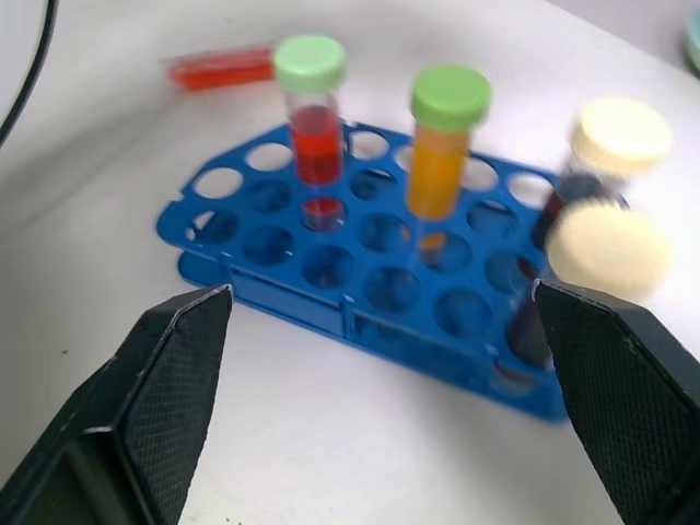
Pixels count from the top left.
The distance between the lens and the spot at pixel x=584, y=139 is 17.7 cm.
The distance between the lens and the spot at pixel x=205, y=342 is 8.2 cm.
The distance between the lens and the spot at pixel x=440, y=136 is 19.1 cm.
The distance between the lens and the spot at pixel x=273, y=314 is 24.8 cm.
